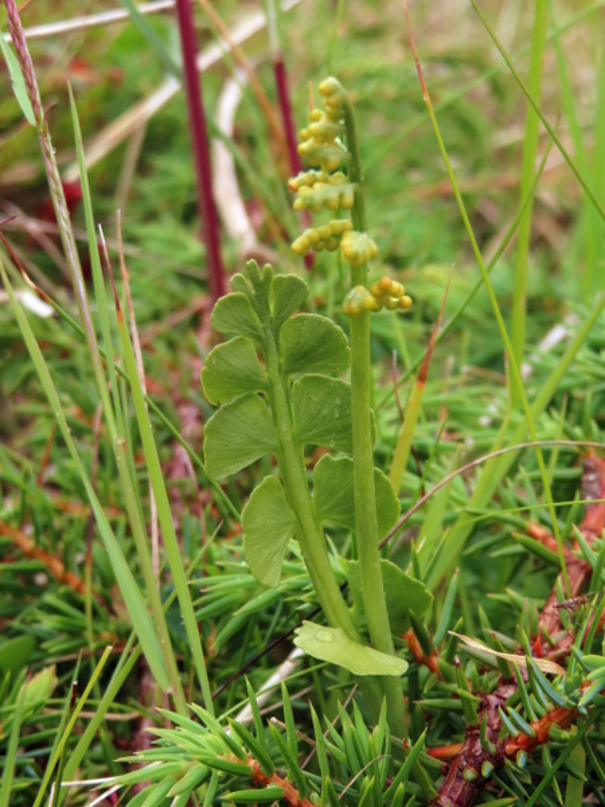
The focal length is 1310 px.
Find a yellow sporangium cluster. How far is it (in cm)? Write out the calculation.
Location: (328, 180)
Edge pixels: (320, 84), (351, 265)
Span in the image = √((351 - 320)² + (265 - 84)²) = 184 px
Real span ≈ 2.4 cm
Distance = focal length · real span / span in the image = 1310 · 2.4 / 184 = 17.1 cm
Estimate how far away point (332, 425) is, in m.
0.197
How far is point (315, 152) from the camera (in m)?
0.175
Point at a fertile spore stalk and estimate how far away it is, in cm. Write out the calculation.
Location: (359, 315)
Edge pixels: (332, 78), (402, 735)
Span in the image = √((402 - 332)² + (735 - 78)²) = 661 px
Real span ≈ 8.8 cm
Distance = focal length · real span / span in the image = 1310 · 8.8 / 661 = 17.4 cm
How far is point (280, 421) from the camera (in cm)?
19.5
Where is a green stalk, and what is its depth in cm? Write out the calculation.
Location: (366, 462)
Edge pixels: (344, 101), (398, 736)
Span in the image = √((398 - 344)² + (736 - 101)²) = 637 px
Real span ≈ 9.1 cm
Distance = focal length · real span / span in the image = 1310 · 9.1 / 637 = 18.7 cm
